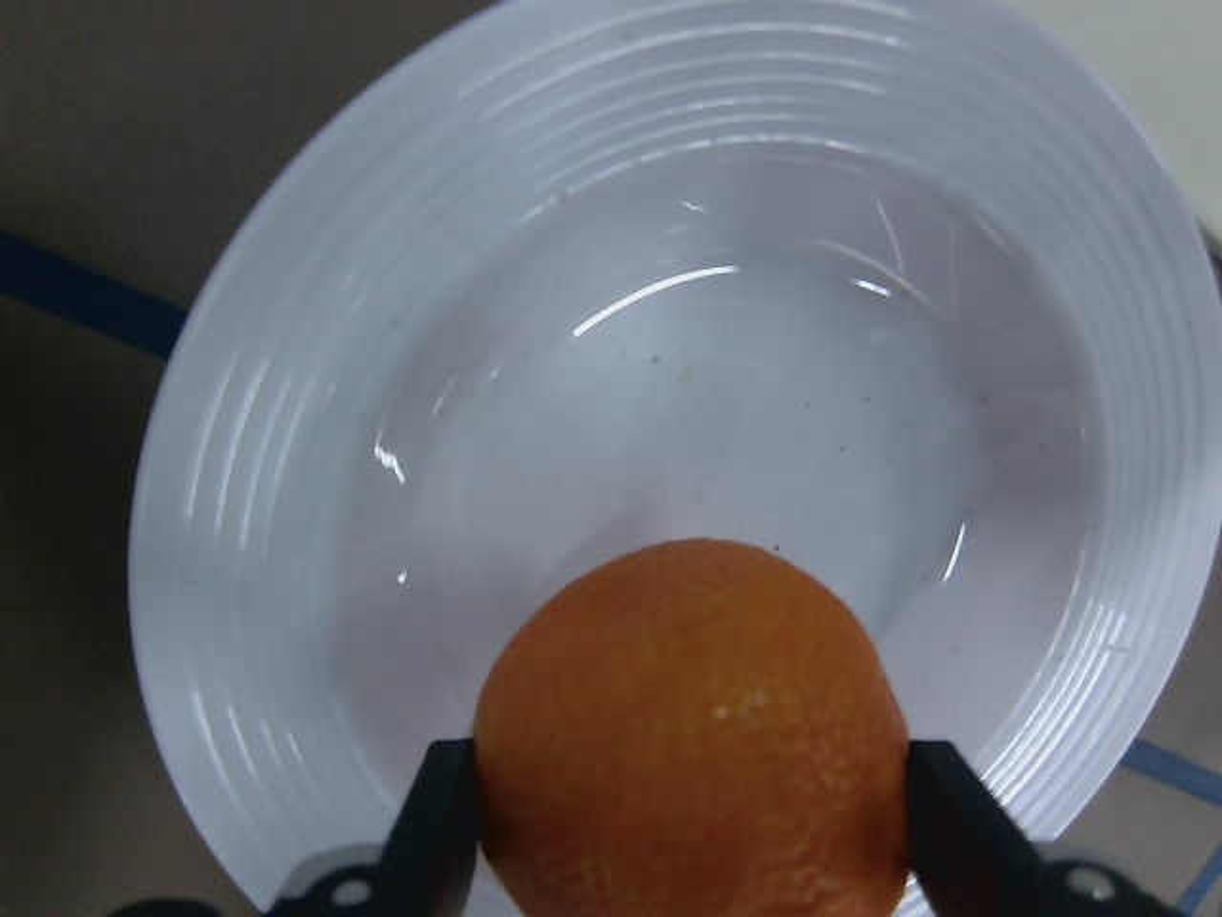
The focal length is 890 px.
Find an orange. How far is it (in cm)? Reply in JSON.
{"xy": [694, 734], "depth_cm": 13.6}
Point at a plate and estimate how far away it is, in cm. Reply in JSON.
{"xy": [833, 285], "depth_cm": 18.3}
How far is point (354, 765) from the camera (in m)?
0.17
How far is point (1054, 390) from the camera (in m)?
0.19
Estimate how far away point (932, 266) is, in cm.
18.0
